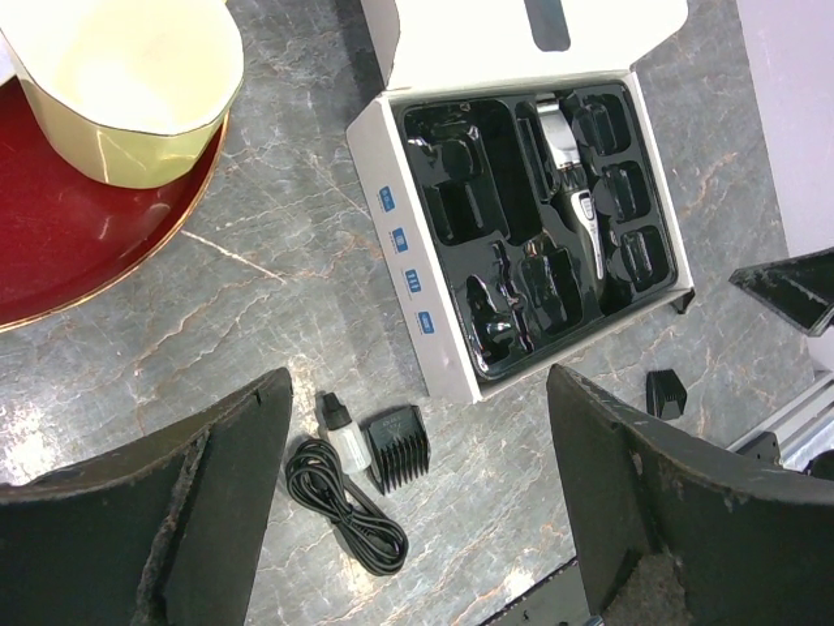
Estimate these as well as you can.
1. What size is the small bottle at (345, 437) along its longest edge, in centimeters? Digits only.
5.4
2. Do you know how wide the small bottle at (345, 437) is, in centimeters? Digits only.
2.0
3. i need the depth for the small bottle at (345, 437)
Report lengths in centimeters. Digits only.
33.2
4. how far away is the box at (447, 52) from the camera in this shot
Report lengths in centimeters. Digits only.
34.1
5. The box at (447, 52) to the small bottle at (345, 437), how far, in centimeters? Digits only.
26.4
